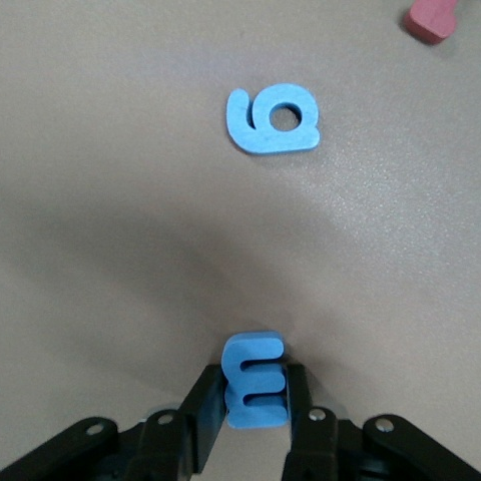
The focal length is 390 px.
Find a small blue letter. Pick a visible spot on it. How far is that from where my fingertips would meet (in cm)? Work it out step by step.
Where the fingertips would meet: at (254, 383), depth ~ 16.4 cm
Small blue letter: at (252, 130), depth ~ 13.8 cm
Forward = object depth - fingertip depth = 13.8 - 16.4 = -2.6 cm
Right of the fingertips ~ 0.1 cm
Down from the fingertips ~ -9.9 cm
Distance = sqrt(forward**2 + right**2 + down**2) = sqrt((-2.6)**2 + 0.1**2 + (-9.9)**2) = 10.2 cm
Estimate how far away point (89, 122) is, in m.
0.143
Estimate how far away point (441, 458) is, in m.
0.095
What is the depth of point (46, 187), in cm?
14.5
